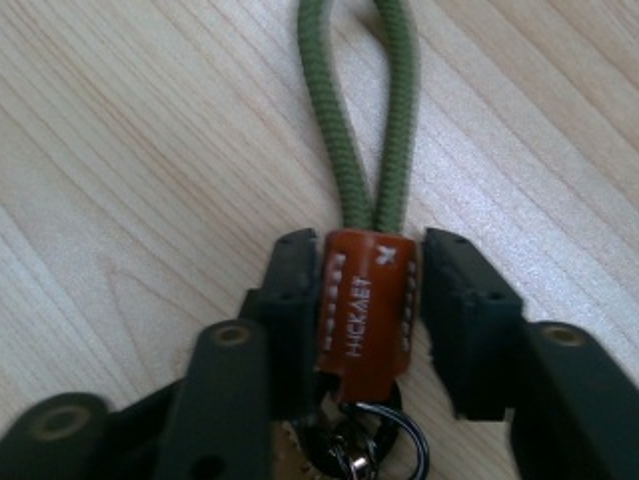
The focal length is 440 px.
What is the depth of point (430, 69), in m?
0.112
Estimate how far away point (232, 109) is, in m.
0.115
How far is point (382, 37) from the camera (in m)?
0.114
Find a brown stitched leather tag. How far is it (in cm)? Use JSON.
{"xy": [368, 309], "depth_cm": 8.5}
